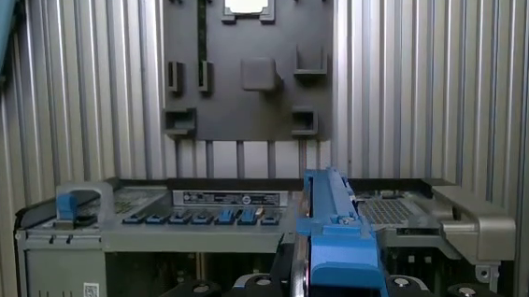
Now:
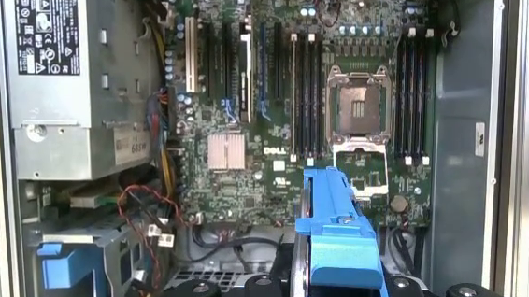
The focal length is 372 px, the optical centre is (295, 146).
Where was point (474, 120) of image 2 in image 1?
out of view
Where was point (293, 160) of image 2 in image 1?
out of view
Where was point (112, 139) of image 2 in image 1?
out of view
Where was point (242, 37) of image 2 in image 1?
hidden
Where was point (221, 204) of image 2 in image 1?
out of view
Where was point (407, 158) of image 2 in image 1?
out of view
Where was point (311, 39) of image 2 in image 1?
hidden
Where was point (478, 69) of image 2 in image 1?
out of view
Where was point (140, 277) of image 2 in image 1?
out of view
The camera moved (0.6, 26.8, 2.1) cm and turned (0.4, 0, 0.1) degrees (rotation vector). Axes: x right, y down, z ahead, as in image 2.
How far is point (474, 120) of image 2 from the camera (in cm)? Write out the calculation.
In image 1: out of view, so can't triangulate
Estimated depth ≈ 35.2 cm
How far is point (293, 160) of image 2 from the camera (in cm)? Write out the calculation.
In image 1: out of view, so can't triangulate
Estimated depth ≈ 43.3 cm
